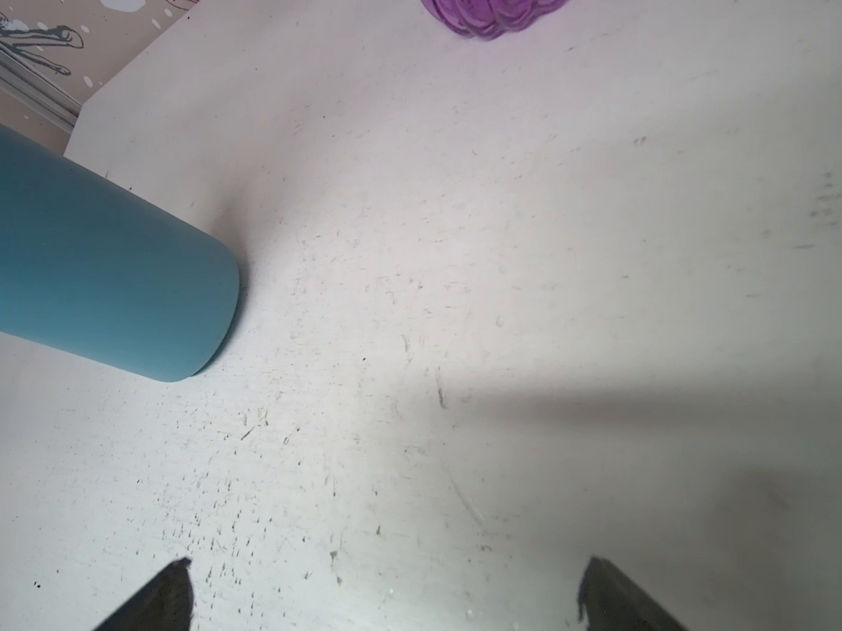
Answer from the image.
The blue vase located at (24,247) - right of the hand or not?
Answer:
Nope.
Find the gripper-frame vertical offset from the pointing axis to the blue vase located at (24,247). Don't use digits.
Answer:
Up: five centimetres.
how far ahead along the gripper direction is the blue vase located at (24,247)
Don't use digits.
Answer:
Twelve centimetres.
